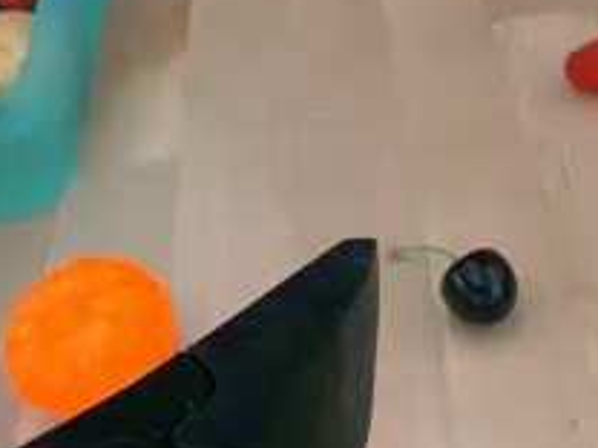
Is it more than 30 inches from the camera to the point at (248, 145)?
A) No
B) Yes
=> A
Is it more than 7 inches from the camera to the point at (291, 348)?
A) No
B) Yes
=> A
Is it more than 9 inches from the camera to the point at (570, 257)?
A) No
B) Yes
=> B
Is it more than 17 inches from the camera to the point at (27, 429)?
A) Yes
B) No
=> B
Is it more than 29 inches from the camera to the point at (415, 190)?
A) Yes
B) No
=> B
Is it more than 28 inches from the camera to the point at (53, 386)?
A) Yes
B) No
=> B
